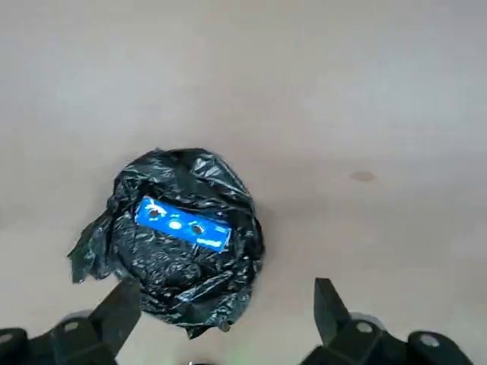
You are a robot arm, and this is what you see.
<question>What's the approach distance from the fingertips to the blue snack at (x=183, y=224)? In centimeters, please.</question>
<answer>The blue snack at (x=183, y=224): 39.6 cm.</answer>
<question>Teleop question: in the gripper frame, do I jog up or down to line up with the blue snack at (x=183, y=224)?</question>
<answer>In the tool frame, pointing straight at the blue snack at (x=183, y=224) requires the gripper to move down.</answer>
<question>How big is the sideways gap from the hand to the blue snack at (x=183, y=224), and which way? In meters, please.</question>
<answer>For the blue snack at (x=183, y=224): 0.116 m to the left.</answer>
